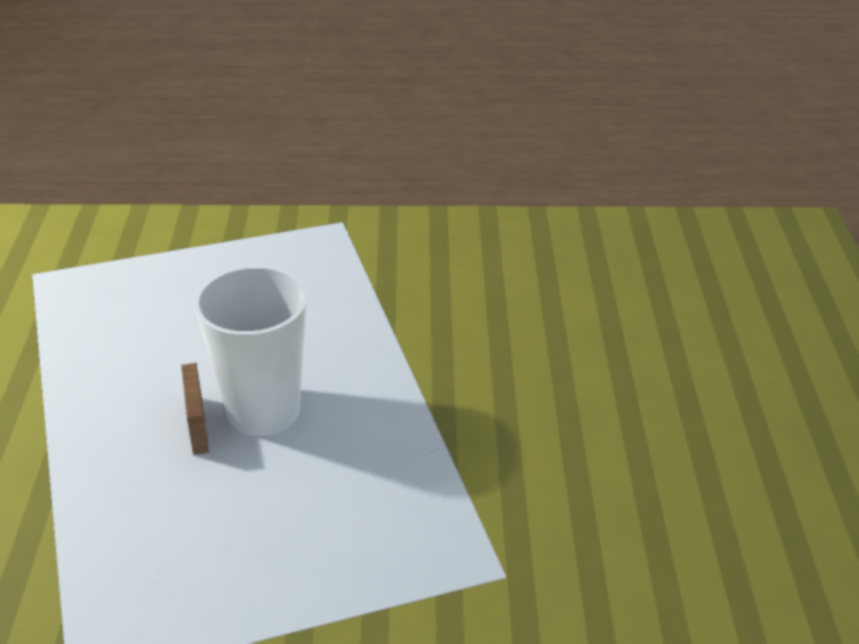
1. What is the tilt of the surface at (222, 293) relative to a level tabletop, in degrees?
84
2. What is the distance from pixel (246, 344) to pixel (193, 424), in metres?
0.08
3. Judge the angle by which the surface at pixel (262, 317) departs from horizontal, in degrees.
84
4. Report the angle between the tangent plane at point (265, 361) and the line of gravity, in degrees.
6
